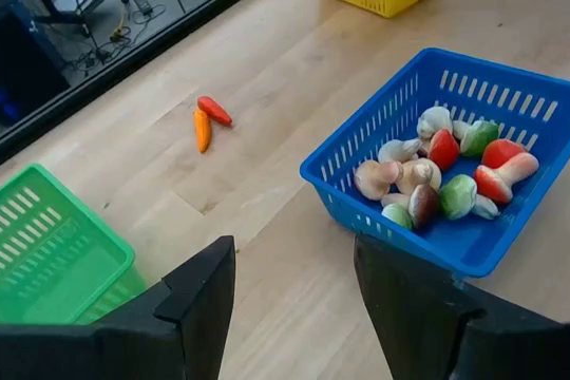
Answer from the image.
<question>How far does the hand have to reach forward to get level with the green basket near x=20, y=253 (centimetres)?</question>
<answer>Approx. 15.3 centimetres.</answer>
<question>How far does the hand have to reach forward to get level with the blue basket near x=343, y=181 (centimetres)?</question>
<answer>Approx. 13.8 centimetres.</answer>
<question>sideways offset the blue basket near x=343, y=181 vs gripper
Report lengths in centimetres.</question>
<answer>4.9 centimetres to the right.</answer>
<question>Do you need to move left to be aligned with the green basket near x=20, y=253? Write 1 for yes and 0 for no.</question>
<answer>1</answer>
